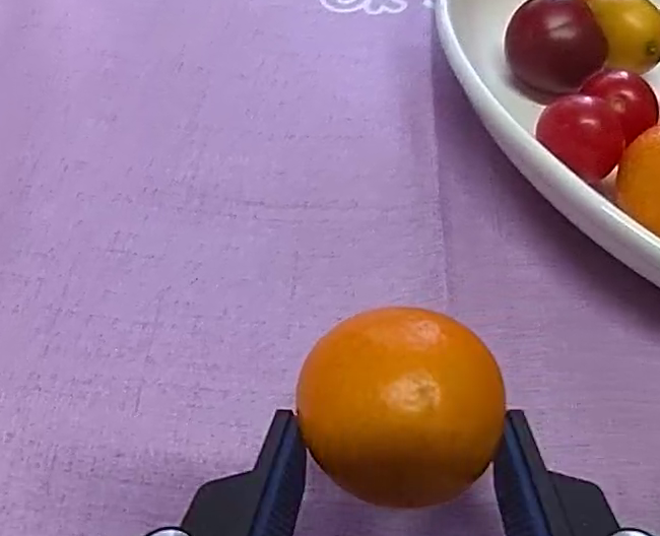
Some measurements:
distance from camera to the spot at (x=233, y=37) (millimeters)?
It's roughly 238 mm from the lens.

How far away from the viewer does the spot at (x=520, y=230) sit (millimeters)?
Maybe 186 mm.

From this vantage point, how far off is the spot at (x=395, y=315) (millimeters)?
Depth: 111 mm.

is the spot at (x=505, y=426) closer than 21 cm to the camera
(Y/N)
Y

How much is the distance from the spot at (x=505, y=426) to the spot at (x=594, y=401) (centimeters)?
Approximately 6.1 cm.

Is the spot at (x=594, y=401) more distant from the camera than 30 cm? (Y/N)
N

